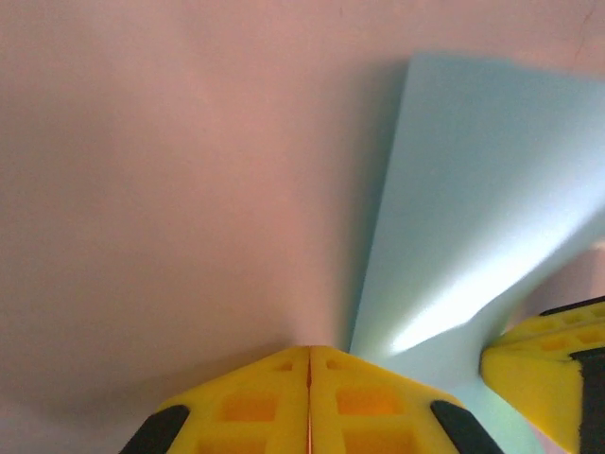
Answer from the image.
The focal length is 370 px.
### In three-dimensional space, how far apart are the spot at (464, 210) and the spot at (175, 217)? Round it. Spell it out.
ten centimetres

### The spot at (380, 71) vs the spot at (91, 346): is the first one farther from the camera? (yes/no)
yes

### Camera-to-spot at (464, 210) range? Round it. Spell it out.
thirteen centimetres

